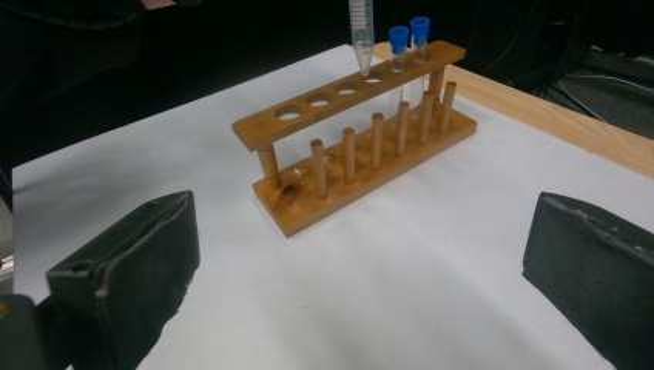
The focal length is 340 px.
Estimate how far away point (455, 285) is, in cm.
24.4
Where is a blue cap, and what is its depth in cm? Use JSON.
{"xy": [421, 20], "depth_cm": 30.2}
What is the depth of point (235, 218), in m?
0.311
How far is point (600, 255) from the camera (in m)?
0.067
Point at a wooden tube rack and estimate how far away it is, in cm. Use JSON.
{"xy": [303, 191], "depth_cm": 30.7}
